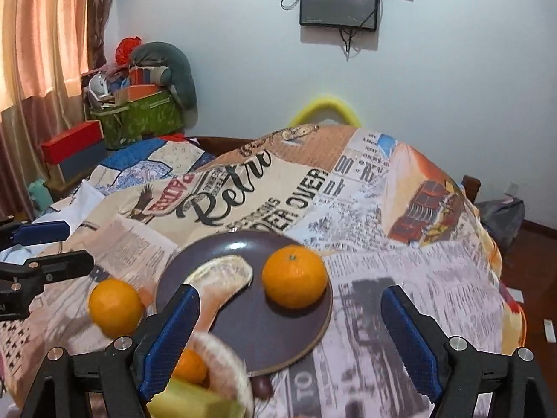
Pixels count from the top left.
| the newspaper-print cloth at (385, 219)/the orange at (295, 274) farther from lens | The newspaper-print cloth. |
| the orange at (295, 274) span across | 6.5 centimetres. |
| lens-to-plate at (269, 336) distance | 24.4 centimetres. |
